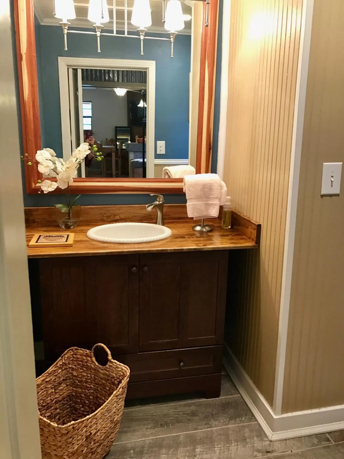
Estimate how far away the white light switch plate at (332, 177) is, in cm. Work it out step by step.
Opposite edges: (332, 162), (330, 195)
Real span ≈ 13.0 cm
Span in the image = √((332 − 330)² + (195 − 162)²) = 33 px
Focal length ≈ 380 px
Distance from the camera = focal length × real span / span in the image = 380 × 13.0 / 33 = 149.7 cm
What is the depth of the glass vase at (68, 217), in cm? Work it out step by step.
Opposite edges: (55, 214), (80, 214)
Real span ≈ 13.1 cm
Span in the image = 80 − 55 = 25 px
Distance from the camera = focal length × real span / span in the image = 380 × 13.1 / 25 = 199.1 cm
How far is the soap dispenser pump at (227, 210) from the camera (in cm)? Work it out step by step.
Opposite edges: (227, 196), (226, 229)
Real span ≈ 17.1 cm
Span in the image = √((227 − 226)² + (229 − 196)²) = 33 px
Distance from the camera = focal length × real span / span in the image = 380 × 17.1 / 33 = 196.9 cm
